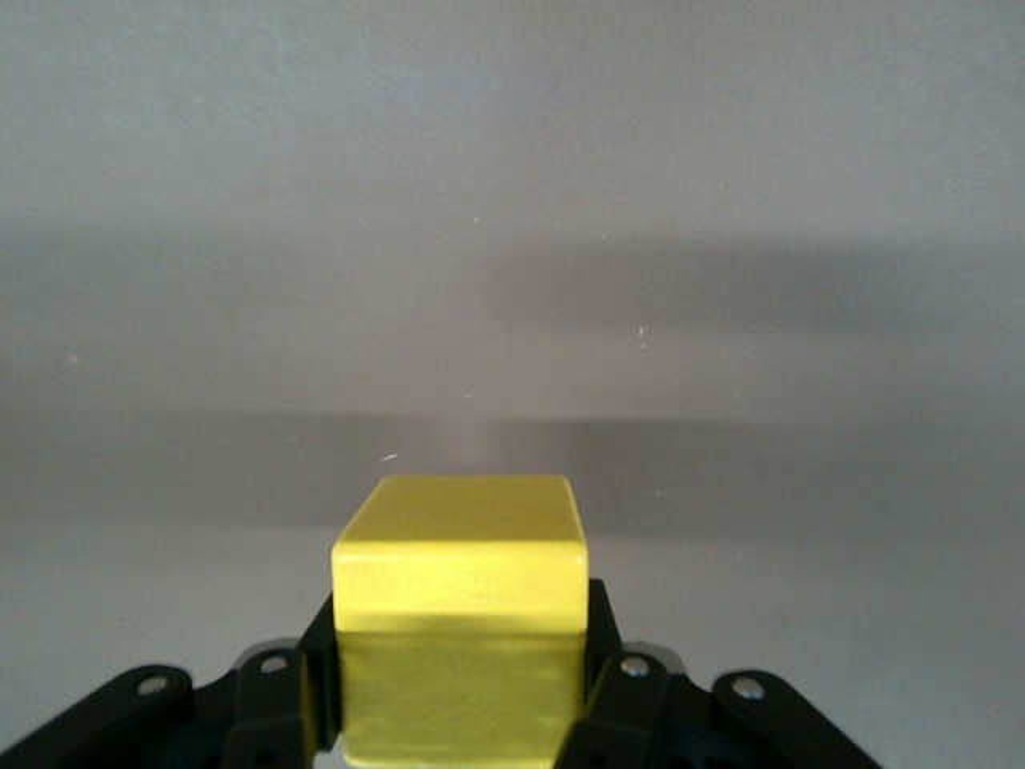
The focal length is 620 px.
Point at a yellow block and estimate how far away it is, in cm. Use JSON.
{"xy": [460, 569], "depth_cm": 13.0}
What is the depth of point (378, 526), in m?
0.139
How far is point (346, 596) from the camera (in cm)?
13.0
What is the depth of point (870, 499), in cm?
25.9
